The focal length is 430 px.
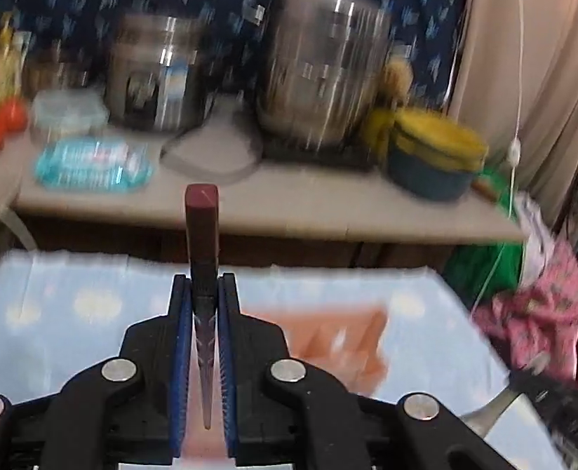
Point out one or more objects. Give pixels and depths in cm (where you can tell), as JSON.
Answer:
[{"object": "blue dotted tablecloth", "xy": [62, 321], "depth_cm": 44.4}, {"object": "dark red chopstick", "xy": [200, 238]}]

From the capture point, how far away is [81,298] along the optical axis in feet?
1.596

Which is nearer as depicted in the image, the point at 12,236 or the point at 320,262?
the point at 12,236

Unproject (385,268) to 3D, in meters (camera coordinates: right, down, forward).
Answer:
(0.231, 0.082, 1.013)

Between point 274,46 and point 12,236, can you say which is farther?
point 274,46

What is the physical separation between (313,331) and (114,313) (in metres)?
0.248

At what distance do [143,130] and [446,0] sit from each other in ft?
3.111

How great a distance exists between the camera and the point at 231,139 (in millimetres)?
978

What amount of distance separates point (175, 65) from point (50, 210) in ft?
1.343

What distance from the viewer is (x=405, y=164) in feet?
3.003

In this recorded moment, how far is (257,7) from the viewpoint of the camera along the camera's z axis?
40.95 inches

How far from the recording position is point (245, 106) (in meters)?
1.188

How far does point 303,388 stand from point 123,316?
46.0cm

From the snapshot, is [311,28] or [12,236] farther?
[311,28]

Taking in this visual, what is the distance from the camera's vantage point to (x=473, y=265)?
3.540 feet

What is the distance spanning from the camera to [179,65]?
32.72 inches

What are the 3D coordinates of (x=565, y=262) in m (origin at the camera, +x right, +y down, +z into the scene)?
(0.829, 0.109, 1.095)

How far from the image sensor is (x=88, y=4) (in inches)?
37.17
